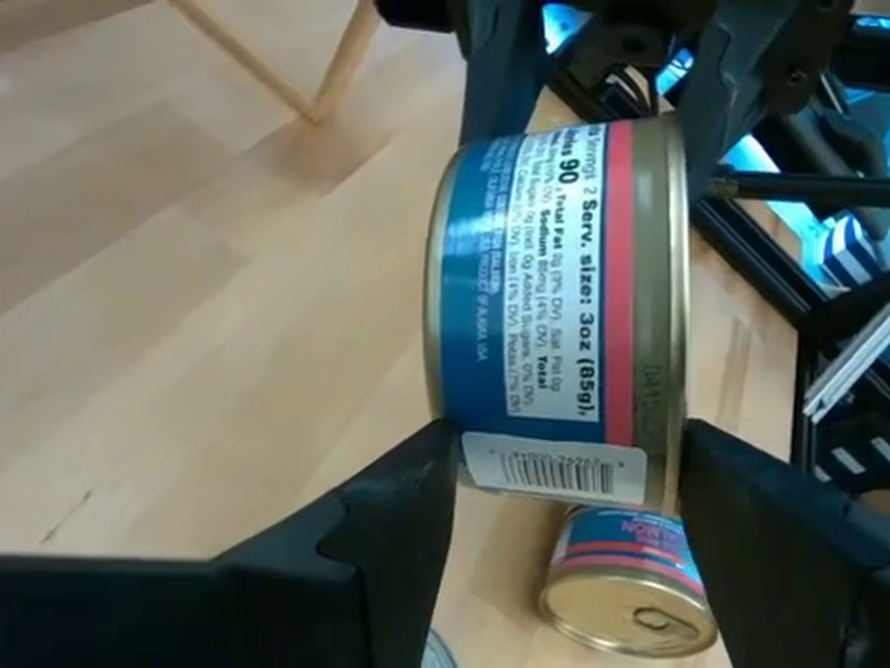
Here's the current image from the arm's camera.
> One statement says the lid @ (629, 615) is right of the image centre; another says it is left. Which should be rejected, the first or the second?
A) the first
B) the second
B
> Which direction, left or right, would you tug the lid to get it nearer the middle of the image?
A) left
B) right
A
